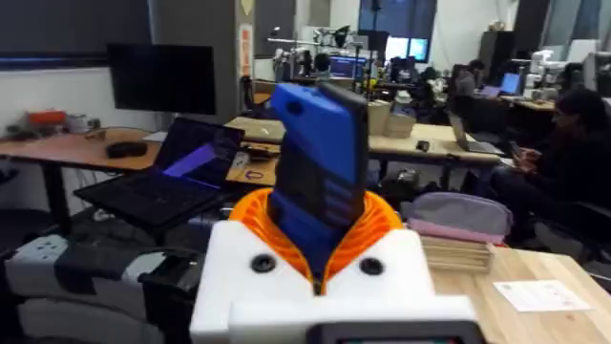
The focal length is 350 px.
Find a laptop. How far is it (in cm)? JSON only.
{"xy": [154, 197], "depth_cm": 96.3}
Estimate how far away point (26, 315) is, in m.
0.414
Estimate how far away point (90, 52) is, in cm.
222.7
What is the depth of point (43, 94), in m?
1.942
